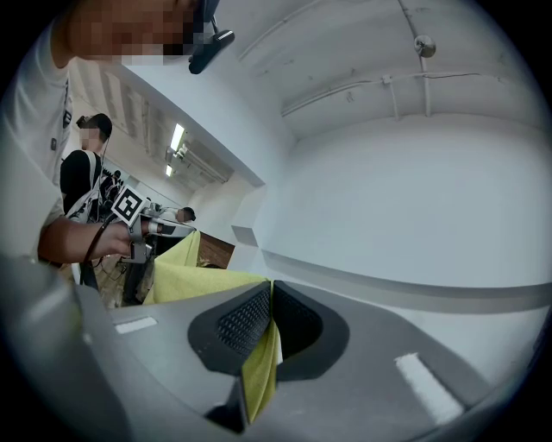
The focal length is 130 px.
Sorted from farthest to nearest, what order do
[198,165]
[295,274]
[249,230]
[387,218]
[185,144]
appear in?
[198,165]
[185,144]
[249,230]
[295,274]
[387,218]

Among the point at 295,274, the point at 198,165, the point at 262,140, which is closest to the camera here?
the point at 295,274

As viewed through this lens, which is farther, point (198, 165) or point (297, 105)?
point (198, 165)

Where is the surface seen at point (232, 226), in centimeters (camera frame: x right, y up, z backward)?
(-46.3, -7.5, -135.8)

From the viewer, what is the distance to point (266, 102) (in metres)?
1.272

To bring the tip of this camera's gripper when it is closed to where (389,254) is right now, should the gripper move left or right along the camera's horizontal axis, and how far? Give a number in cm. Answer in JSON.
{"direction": "right", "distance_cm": 61.2}

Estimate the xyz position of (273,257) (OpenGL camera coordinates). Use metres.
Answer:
(-0.018, -0.367, -1.231)

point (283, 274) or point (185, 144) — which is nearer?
point (283, 274)

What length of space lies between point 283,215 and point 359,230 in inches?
25.72

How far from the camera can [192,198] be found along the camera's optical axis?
506.3 centimetres

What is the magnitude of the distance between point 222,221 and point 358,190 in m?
1.888

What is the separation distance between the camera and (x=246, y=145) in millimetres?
1151

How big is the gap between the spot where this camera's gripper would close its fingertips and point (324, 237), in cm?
81.6

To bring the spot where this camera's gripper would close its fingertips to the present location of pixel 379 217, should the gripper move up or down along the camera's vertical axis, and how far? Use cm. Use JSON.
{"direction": "up", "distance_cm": 6.3}

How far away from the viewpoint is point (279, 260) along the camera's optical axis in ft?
3.855

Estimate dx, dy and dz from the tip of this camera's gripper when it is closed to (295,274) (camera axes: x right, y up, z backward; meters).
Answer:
(0.168, -0.393, -0.911)

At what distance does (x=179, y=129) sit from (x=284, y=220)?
255.4cm

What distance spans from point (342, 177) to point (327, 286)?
840 millimetres

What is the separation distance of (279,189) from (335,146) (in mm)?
751

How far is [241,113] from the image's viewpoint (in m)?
1.084

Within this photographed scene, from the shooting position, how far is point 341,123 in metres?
1.220

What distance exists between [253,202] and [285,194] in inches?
13.38

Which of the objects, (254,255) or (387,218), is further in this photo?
(254,255)

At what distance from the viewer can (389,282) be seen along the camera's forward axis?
585 mm

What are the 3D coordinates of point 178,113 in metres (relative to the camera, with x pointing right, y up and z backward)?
(-0.802, 0.881, -0.751)

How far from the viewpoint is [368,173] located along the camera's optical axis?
82.8cm

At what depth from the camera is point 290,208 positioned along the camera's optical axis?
117.6 centimetres
